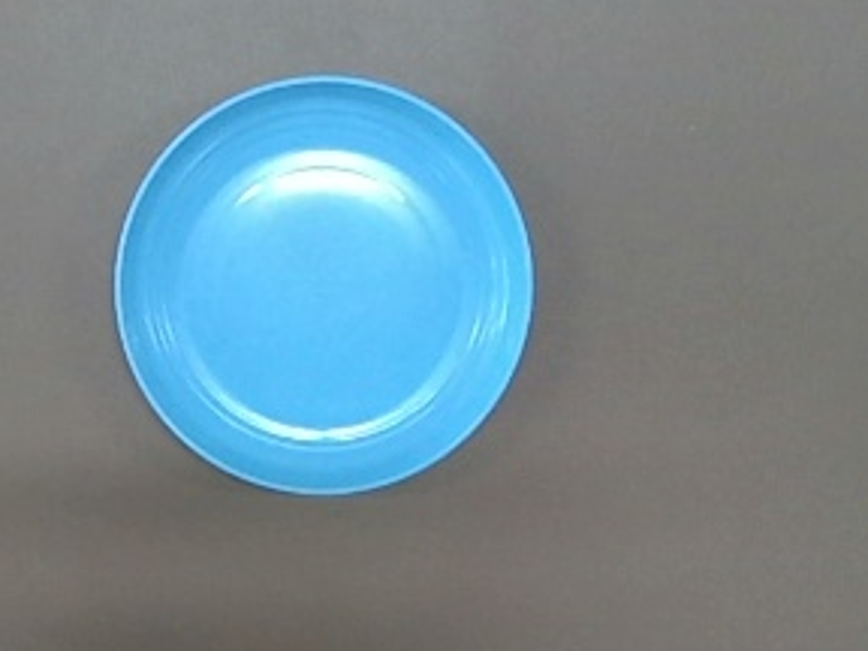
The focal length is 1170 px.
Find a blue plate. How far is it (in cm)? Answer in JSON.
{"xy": [323, 275], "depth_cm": 56.9}
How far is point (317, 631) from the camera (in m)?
0.608
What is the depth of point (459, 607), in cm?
60.8
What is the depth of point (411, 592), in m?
0.606
